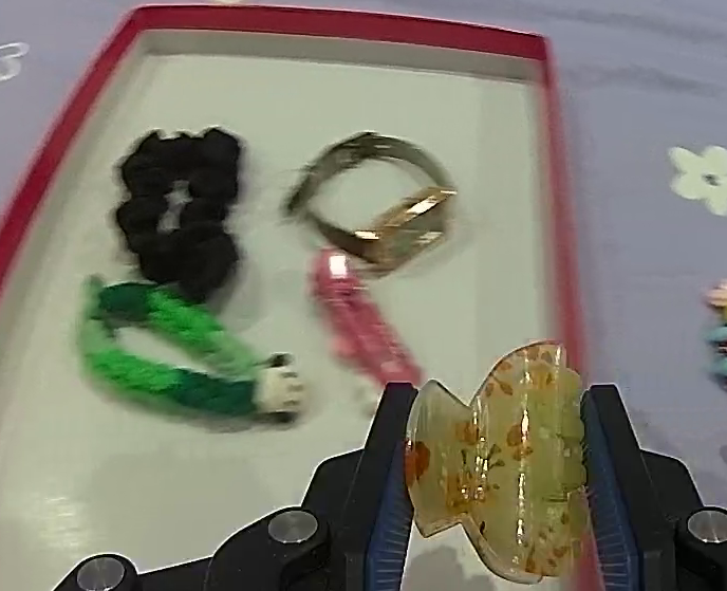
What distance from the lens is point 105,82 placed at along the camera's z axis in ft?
0.931

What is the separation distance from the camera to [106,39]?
0.999 ft

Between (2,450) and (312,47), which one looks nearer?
(2,450)

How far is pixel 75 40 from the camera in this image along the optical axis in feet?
0.989

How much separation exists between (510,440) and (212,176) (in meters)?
0.179

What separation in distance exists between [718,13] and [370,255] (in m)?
0.287

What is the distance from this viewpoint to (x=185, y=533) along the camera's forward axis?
0.193 m

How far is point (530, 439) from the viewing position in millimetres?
106

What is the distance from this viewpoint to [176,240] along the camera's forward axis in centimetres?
22.3

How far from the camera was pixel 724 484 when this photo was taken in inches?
7.83

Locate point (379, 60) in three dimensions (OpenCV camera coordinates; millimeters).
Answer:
(5, -114, 306)

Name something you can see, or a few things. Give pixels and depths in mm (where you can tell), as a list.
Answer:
- red-rimmed tray (546, 136): 259 mm
- gold-faced wristwatch (383, 210)
- green braided band (166, 369)
- pink hair clip (367, 337): 219 mm
- black scrunchie (179, 210): 237 mm

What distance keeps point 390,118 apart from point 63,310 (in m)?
0.164

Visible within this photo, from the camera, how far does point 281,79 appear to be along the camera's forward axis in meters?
0.301

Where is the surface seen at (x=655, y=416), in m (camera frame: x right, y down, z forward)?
(0.103, 0.045, 0.215)

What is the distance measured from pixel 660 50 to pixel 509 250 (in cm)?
17.1

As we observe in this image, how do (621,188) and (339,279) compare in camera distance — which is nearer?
(339,279)

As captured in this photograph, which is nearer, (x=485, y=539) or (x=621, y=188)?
(x=485, y=539)
